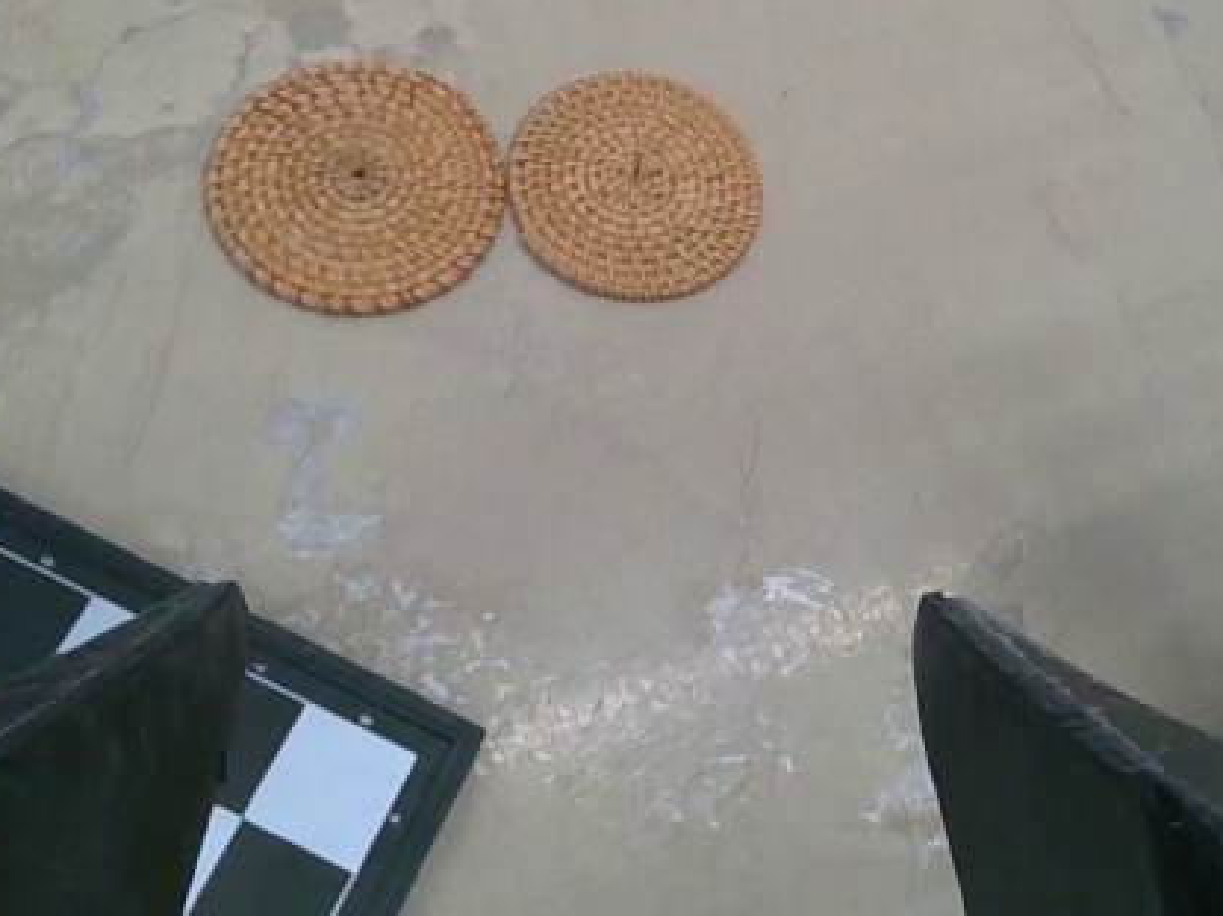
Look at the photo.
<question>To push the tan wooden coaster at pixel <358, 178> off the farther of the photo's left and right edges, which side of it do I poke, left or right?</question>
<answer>left</answer>
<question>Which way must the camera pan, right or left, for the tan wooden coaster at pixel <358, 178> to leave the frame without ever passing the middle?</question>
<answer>right</answer>
